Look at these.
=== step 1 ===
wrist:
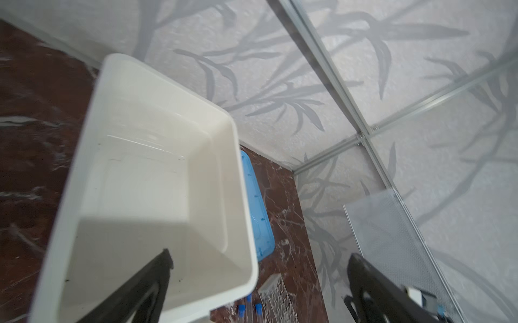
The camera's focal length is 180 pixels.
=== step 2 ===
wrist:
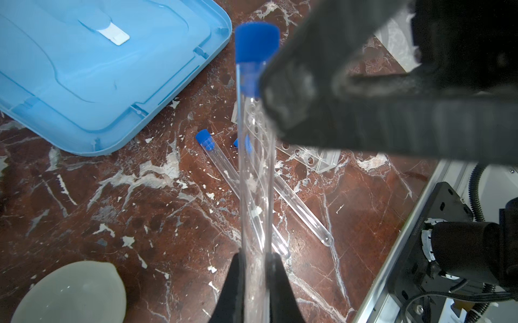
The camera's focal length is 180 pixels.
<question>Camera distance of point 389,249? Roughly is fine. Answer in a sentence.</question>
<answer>The depth of point 389,249 is 241 mm.</answer>
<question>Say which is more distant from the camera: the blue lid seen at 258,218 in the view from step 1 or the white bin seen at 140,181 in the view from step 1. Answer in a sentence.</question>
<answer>Depth comparison of the blue lid seen at 258,218 in the view from step 1 and the white bin seen at 140,181 in the view from step 1: the farther is the blue lid.</answer>
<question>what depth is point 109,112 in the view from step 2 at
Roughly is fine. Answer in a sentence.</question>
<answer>Point 109,112 in the view from step 2 sits 189 mm from the camera.</answer>
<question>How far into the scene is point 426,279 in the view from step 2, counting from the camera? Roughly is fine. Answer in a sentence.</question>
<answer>The range from the camera to point 426,279 in the view from step 2 is 228 mm.</answer>
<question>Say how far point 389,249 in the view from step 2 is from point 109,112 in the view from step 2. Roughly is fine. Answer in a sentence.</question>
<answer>The straight-line distance between point 389,249 in the view from step 2 and point 109,112 in the view from step 2 is 369 mm.</answer>
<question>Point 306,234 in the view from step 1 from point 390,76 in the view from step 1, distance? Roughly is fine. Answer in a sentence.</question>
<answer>The distance from point 306,234 in the view from step 1 to point 390,76 in the view from step 1 is 639 mm.</answer>
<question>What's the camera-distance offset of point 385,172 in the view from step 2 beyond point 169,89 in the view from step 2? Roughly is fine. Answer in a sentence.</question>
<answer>Subtracting the depth of point 169,89 in the view from step 2 from that of point 385,172 in the view from step 2 gives 65 mm.</answer>
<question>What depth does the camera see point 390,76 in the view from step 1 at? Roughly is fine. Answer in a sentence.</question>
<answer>Measured from the camera, point 390,76 in the view from step 1 is 594 mm away.</answer>
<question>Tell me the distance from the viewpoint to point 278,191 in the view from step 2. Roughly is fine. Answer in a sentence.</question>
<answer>The camera sees point 278,191 in the view from step 2 at a depth of 221 mm.</answer>
